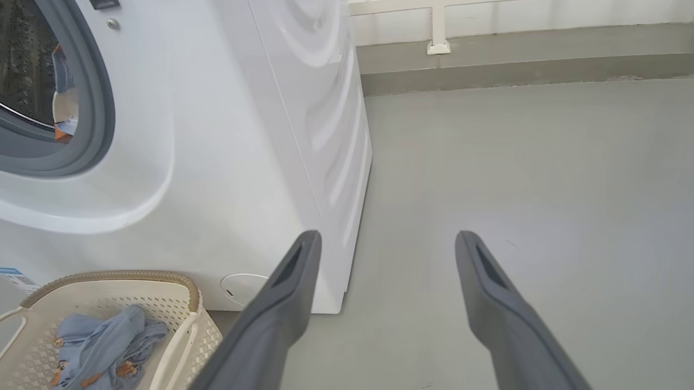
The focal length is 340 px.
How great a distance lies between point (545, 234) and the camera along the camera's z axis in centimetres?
53.1

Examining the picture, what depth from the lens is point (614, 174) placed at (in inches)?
23.33

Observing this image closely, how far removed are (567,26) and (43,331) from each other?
54.80 inches

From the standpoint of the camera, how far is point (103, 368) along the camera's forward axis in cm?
45.3

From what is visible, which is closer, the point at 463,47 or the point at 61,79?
the point at 61,79

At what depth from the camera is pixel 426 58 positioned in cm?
96.1

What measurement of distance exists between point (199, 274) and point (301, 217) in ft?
0.636

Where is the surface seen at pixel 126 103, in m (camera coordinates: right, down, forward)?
(-0.195, -0.082, 0.315)

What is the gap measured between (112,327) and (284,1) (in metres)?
0.456

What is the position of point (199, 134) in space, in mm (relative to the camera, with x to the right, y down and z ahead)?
(-126, -52, 303)

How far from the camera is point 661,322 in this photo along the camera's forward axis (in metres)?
0.392

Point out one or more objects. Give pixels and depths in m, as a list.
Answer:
- basket (116, 276): 0.485 m

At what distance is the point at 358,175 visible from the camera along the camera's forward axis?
2.039 feet

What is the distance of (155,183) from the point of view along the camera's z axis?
14.60 inches

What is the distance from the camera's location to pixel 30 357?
1.538 feet

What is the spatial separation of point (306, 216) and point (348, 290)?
205 millimetres

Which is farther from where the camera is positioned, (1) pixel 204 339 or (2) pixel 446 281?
(2) pixel 446 281

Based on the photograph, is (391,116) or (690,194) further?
(391,116)
